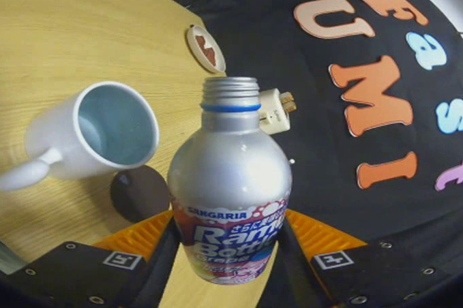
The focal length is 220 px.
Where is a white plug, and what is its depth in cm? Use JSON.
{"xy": [276, 111], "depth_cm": 61.6}
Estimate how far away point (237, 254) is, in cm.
10.4
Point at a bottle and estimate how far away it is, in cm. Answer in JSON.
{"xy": [229, 180], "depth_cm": 9.2}
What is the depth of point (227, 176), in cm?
9.3
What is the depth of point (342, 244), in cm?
8.5
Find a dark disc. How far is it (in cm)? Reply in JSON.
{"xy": [138, 193], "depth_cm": 26.0}
